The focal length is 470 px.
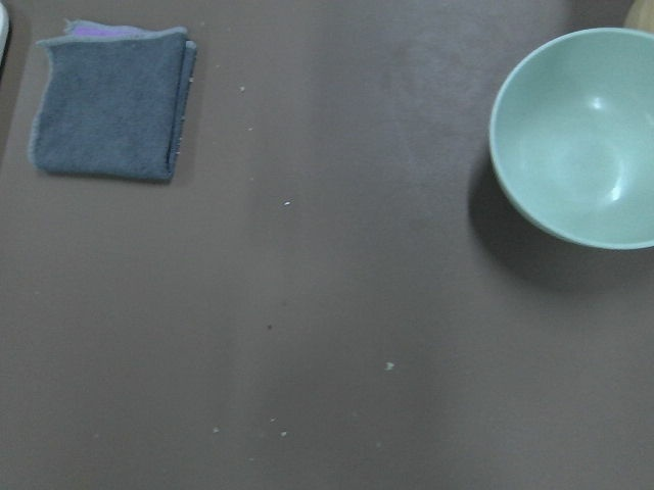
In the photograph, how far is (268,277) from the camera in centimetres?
35.0

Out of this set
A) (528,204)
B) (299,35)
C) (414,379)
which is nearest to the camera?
(528,204)

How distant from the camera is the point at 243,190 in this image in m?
0.363

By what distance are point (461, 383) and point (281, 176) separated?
19.6 cm

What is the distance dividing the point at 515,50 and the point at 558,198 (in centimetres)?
11.6

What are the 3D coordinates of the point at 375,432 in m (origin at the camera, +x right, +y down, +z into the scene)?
(0.032, 0.128, 0.320)

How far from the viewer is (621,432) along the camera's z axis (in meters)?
0.295

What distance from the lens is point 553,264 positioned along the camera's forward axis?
31.7cm

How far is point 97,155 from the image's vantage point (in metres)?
0.385

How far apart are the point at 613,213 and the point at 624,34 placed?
0.361 feet

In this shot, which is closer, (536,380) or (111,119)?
(536,380)

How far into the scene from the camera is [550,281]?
0.316 metres

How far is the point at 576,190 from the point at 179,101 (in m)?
0.305

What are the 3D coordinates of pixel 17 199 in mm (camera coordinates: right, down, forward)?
(-261, -37, 396)

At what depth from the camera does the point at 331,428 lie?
32.5 centimetres

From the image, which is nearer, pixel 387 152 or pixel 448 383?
pixel 448 383

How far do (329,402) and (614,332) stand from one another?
0.193 meters

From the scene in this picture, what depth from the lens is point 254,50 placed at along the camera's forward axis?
1.249 feet

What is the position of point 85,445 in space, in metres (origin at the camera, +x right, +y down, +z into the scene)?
(-0.182, 0.152, 0.353)

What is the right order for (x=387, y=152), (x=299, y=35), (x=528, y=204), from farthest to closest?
1. (x=299, y=35)
2. (x=387, y=152)
3. (x=528, y=204)

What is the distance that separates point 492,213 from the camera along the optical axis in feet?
1.079

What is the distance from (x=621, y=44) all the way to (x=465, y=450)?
274 mm

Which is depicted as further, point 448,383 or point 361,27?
point 361,27
